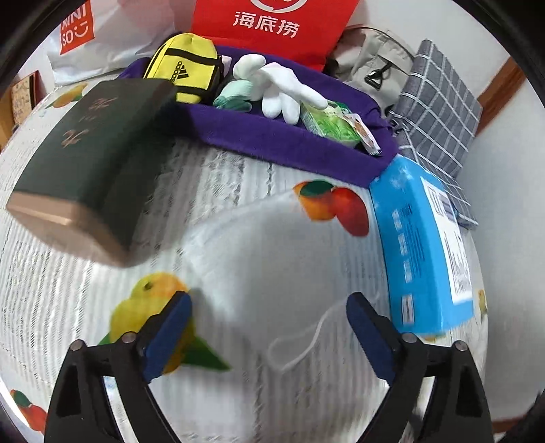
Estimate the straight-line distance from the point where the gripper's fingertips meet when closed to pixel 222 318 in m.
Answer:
0.034

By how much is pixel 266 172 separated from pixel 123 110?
122 mm

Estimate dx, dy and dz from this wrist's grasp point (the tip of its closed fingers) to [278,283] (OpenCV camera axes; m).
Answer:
(0.006, -0.004, 0.005)

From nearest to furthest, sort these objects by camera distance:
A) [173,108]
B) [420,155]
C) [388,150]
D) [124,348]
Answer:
[124,348] → [173,108] → [388,150] → [420,155]

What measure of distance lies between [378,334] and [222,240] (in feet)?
0.350

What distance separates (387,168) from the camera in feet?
0.563

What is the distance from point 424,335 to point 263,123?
0.662ft

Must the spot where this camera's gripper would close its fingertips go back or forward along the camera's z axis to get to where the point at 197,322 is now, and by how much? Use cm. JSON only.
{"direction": "back", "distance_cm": 2.0}

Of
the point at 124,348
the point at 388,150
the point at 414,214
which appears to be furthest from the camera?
the point at 388,150

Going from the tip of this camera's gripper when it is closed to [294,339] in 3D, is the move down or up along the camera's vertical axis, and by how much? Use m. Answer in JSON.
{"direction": "down", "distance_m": 0.031}

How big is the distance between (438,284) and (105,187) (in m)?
0.204

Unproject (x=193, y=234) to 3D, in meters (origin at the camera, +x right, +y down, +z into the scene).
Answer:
(-0.049, -0.001, 0.132)

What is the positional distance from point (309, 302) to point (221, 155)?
134mm

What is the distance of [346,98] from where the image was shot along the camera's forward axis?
27.1 cm

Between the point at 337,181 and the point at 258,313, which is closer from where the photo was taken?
the point at 258,313

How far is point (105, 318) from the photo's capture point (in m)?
0.091

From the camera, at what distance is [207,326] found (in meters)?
0.111

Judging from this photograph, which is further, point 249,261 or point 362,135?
point 362,135

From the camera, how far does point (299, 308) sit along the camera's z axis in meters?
0.132

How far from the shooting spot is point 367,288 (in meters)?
0.155

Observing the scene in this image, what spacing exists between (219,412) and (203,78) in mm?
275

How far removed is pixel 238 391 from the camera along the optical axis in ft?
0.324

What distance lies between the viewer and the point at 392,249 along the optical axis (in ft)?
0.533

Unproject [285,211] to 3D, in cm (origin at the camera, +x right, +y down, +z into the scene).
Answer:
(1.3, -2.0, 16.0)

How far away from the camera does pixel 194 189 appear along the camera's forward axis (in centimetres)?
14.5

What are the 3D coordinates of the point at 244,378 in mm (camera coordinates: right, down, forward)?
(-15, 84, 104)

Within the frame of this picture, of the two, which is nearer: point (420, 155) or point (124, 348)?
point (124, 348)
